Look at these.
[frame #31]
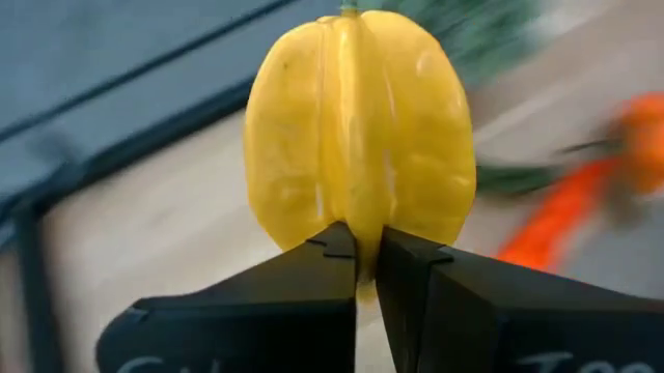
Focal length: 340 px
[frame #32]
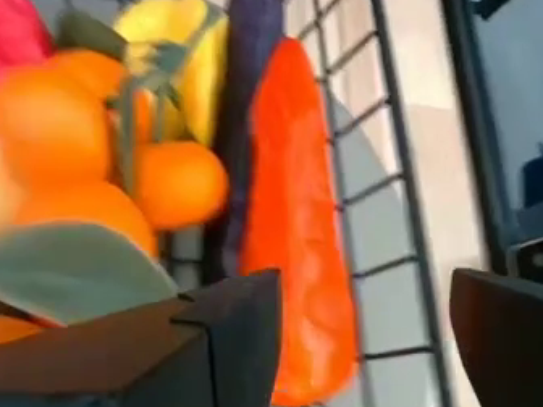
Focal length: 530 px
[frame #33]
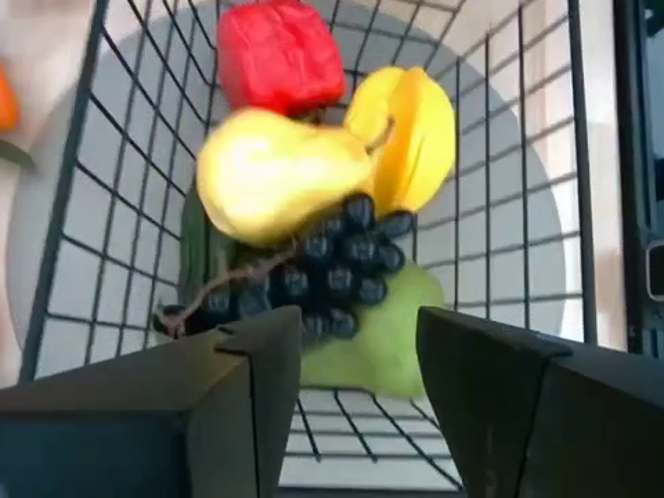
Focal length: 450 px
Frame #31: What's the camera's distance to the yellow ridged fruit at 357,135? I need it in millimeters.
91

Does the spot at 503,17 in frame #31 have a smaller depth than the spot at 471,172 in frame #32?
Yes

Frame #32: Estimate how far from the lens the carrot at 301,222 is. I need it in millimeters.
179

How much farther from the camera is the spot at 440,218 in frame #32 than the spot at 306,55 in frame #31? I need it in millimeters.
229

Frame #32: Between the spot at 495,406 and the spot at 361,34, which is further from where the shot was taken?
spot at 361,34

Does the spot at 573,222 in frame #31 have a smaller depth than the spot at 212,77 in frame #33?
Yes

